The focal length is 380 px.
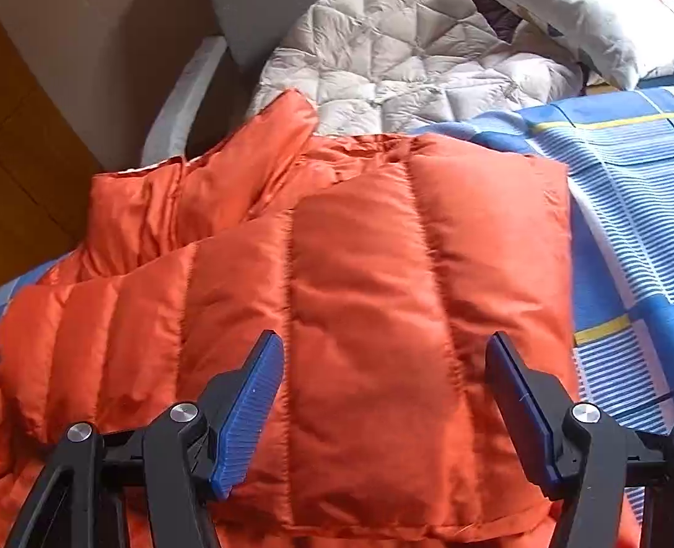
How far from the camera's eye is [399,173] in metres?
0.179

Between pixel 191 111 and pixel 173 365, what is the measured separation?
49.9 cm

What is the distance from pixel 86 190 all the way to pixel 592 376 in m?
1.696

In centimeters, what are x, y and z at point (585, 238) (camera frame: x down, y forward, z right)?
(-1.7, 17.5, 13.5)

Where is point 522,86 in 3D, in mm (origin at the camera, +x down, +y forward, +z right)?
(-228, 382, 222)

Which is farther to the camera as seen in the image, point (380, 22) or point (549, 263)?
point (380, 22)

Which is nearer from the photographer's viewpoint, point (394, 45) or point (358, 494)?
point (358, 494)

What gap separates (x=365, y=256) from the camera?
0.159 metres

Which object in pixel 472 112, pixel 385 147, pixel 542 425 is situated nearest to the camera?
pixel 542 425

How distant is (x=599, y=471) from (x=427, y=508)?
0.228 feet

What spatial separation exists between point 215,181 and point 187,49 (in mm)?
1076

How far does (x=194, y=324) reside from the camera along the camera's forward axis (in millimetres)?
178

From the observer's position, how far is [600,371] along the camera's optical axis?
0.149 m

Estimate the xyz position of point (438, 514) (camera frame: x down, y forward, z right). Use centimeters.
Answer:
(8.0, 10.4, 3.0)

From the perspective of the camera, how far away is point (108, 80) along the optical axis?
1071mm

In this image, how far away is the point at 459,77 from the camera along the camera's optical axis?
1.507 ft

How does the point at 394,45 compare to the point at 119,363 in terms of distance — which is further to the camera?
the point at 394,45

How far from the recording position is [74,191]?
49.03 inches

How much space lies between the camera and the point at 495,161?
0.561ft

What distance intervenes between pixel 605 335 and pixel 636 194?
9.9 centimetres

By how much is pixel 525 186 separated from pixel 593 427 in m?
0.129

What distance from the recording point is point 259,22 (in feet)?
2.249

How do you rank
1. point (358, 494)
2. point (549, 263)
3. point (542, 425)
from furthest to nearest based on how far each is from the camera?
point (549, 263)
point (358, 494)
point (542, 425)
